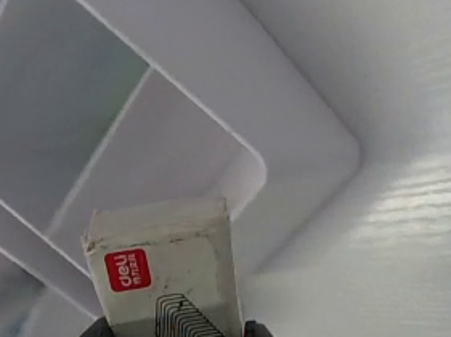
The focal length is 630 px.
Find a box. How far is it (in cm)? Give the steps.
Location: (158, 257)
Opposite edges: (114, 332), (239, 317)
Apparent span = √((239 - 114)² + (332 - 317)²) = 126 px
True span ≈ 2.6 cm
Depth = focal length · true span / apparent span = 630 · 2.6 / 126 = 13.0 cm
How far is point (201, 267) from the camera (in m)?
0.12
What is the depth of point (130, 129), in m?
0.23
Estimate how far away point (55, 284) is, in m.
0.26
